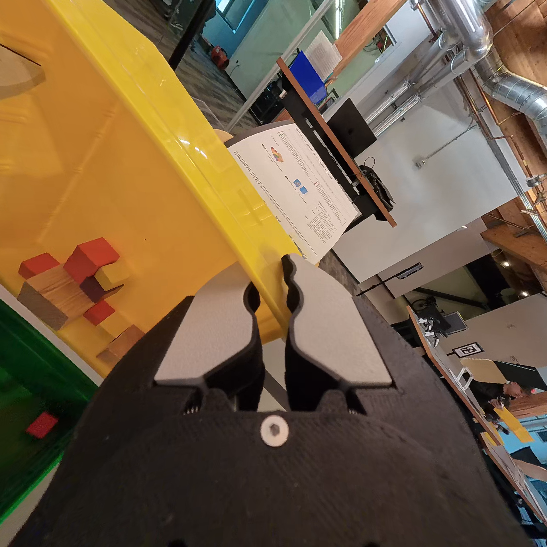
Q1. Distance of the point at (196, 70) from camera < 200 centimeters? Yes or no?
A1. No

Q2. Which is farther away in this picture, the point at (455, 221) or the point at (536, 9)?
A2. The point at (455, 221)

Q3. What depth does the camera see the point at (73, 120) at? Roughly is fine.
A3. 16 centimeters

